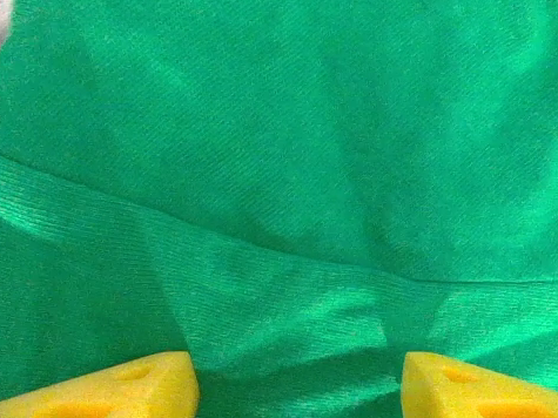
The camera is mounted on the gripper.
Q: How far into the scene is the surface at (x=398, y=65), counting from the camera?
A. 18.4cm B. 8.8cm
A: B
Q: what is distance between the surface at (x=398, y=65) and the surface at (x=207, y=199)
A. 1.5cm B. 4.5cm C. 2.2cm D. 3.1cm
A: B
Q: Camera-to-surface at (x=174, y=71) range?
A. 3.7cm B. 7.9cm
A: B
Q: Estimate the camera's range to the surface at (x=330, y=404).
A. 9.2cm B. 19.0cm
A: A
